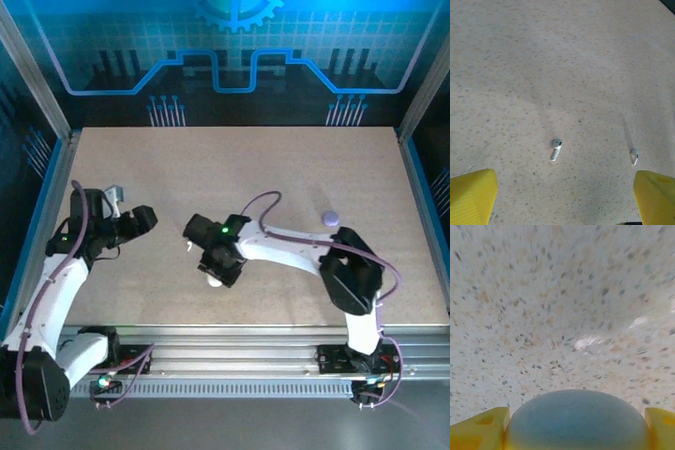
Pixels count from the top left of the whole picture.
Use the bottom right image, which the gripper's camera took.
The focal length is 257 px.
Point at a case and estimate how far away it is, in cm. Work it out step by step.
Pixel: (577, 433)
Endpoints: (506, 435), (647, 435)
Span in the image = 647 - 506 = 141 px
True span ~ 4.3 cm
Distance from the camera = focal length * true span / span in the image = 257 * 4.3 / 141 = 7.8 cm
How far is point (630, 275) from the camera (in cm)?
11.9
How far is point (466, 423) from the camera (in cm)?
7.8
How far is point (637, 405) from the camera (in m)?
0.155
